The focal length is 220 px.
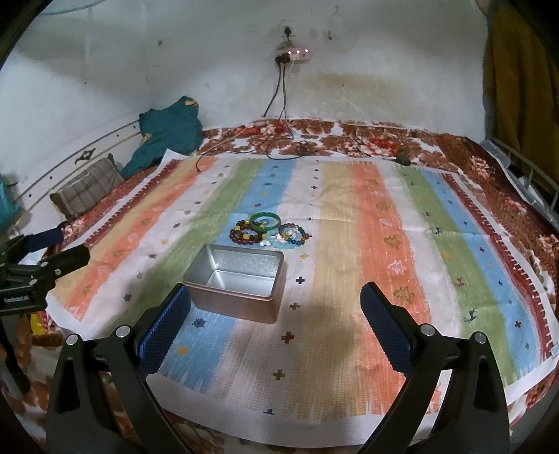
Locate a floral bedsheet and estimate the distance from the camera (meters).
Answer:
(349, 131), 0.913 meters

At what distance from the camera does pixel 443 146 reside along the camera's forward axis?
2.512 feet

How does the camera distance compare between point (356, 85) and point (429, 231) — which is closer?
point (429, 231)

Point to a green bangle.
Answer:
[266, 221]

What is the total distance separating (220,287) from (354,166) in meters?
0.621

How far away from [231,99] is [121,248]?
3.233ft

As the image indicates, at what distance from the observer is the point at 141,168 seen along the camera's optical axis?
86.8 cm

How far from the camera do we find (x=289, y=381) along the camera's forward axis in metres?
0.220

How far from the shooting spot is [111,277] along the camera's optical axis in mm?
370

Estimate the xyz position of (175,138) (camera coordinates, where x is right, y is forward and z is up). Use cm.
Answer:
(-52.6, 93.8, 45.6)

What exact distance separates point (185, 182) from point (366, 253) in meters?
0.648

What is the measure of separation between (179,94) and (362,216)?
4.213 ft

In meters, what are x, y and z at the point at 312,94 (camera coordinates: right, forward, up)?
(0.169, 0.940, 0.683)

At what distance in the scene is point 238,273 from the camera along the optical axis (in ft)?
1.250

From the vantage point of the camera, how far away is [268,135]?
1013mm

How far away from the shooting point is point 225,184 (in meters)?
0.675

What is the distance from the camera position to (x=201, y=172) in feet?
2.567

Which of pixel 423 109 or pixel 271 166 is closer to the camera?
pixel 271 166

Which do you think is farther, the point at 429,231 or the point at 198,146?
the point at 198,146
